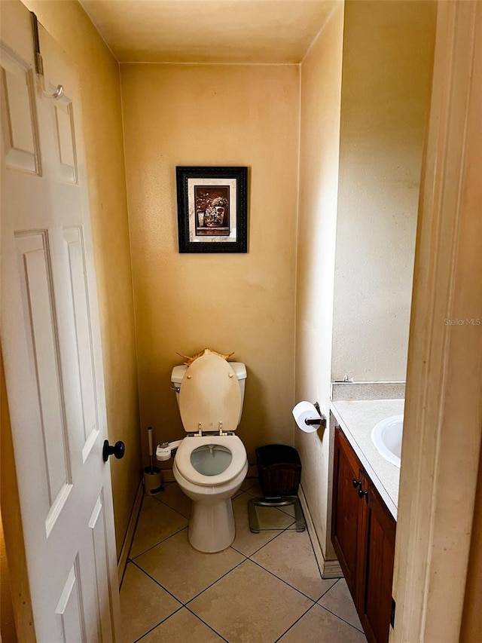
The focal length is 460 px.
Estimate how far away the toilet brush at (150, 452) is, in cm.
275.8
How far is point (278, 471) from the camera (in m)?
2.662
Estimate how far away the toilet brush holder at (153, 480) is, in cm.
277.1
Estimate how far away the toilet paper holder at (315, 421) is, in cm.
211.1
